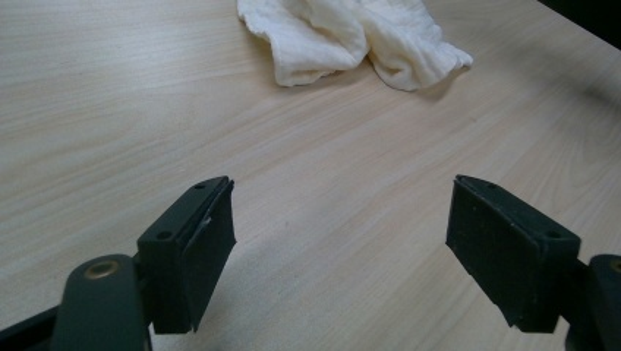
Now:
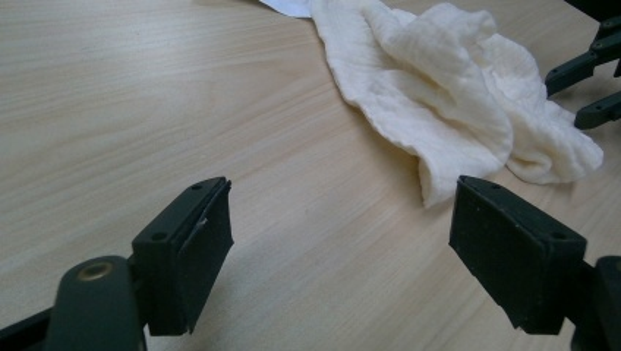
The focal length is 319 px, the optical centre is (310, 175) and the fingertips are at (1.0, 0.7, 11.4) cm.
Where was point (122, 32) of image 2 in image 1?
[102, 46]
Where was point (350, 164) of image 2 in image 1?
[332, 174]
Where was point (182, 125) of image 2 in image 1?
[161, 138]
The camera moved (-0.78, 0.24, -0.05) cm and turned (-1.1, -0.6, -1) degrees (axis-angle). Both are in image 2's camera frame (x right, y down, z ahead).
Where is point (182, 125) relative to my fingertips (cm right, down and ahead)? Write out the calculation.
Match in image 1: (161, 138)
Lens distortion: small
With the camera's turn undone = (161, 138) rotated by (1.1, 0.6, 1) degrees = (165, 129)
Disparity in x = 165 - 182 = -17 px
Pixels from centre = 165 - 310 = -145 px
Depth = (focal length * move right - pixels from centre * move ahead) / disparity = (319 * (-0.78) - (-145) * (-0.05)) / (-17) = (-248.82 - 7.25) / (-17) = -256.07 / (-17) = 15.1 cm
Right of the camera = (x - centre x) * depth / focal length = (182 - 310) * 15.1 / 319 = -6.1 cm
Down from the camera = (y - centre y) * depth / focal length = (125 - 175) * 15.1 / 319 = -2.4 cm
Offset = (right, down, depth) - fingertips = (-6.1, -2.4, 15.1) - (1.0, 0.7, 11.4) = (-7.1, -3.1, 3.7) cm
Would the fingertips close on that exact spot? no
